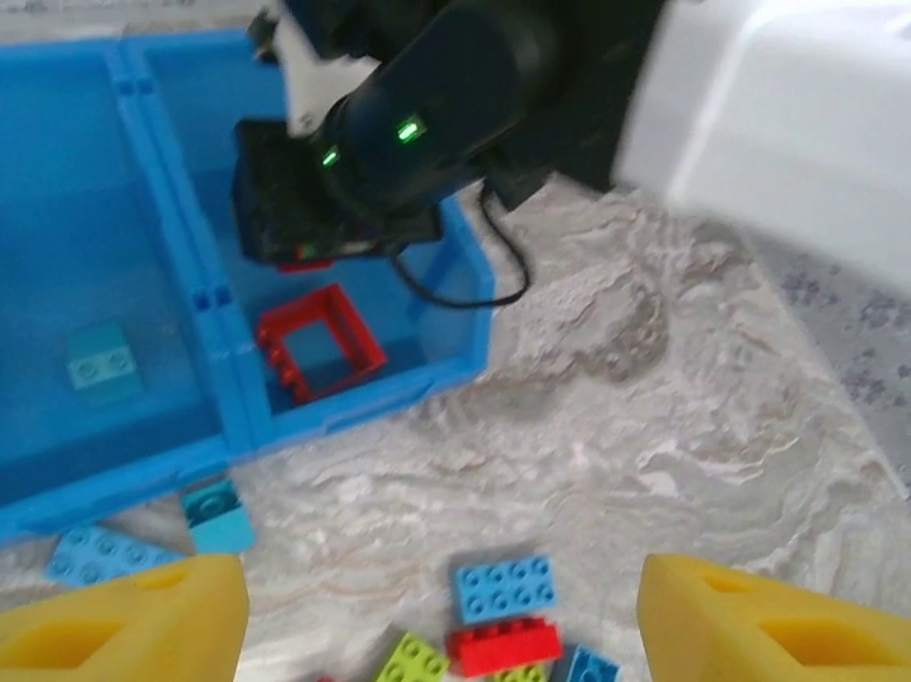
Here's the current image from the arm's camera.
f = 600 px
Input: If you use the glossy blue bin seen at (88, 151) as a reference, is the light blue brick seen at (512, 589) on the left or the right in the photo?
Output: Right
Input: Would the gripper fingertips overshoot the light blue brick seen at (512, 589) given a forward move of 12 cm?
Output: No
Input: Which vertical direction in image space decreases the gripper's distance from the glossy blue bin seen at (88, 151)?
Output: Up
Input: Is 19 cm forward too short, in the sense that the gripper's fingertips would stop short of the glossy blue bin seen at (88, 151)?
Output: Yes
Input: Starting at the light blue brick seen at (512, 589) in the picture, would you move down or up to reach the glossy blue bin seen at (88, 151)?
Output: Up
